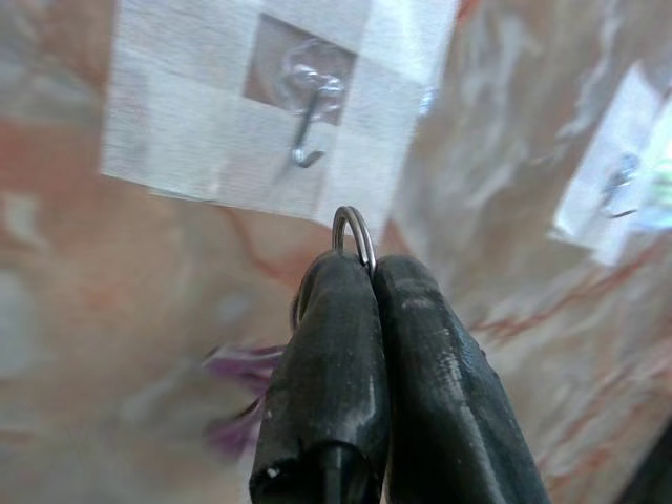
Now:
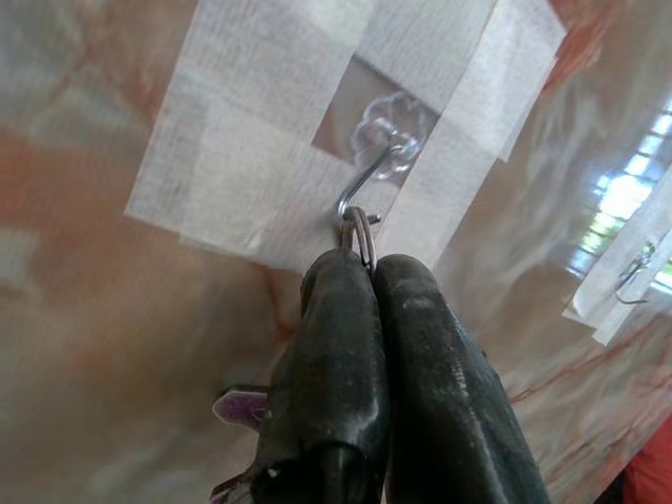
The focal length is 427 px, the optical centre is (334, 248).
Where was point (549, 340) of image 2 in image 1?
[541, 263]
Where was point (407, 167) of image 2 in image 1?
[339, 106]
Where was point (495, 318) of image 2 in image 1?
[472, 243]
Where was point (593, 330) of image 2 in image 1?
[591, 250]
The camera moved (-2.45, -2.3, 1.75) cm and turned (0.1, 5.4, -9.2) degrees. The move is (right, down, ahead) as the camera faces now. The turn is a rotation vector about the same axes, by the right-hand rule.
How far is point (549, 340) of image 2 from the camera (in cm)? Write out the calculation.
In image 1: (541, 263)
Lens distortion: small
With the camera's turn undone = (541, 263) rotated by (-0.1, -5.4, 9.2) degrees = (489, 292)
Parallax in x = 489 − 549 = -60 px
Pixels from centre = 489 − 334 = 155 px
Depth = (focal length × move right − pixels from centre × move ahead) / parallax = (427 × (-2.45) − 155 × 1.75) / (-60) = (-1046.15 − 271.25) / (-60) = -1317.4 / (-60) = 22.0 cm
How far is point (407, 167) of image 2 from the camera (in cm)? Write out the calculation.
In image 1: (339, 106)
Lens distortion: small
With the camera's turn undone = (339, 106) rotated by (-0.1, -5.4, 9.2) degrees = (321, 106)
Parallax in x = 321 − 407 = -86 px
Pixels from centre = 321 − 334 = -13 px
Depth = (focal length × move right − pixels from centre × move ahead) / parallax = (427 × (-2.45) − (-13) × 1.75) / (-86) = (-1046.15 − (-22.75)) / (-86) = -1023.4 / (-86) = 11.9 cm
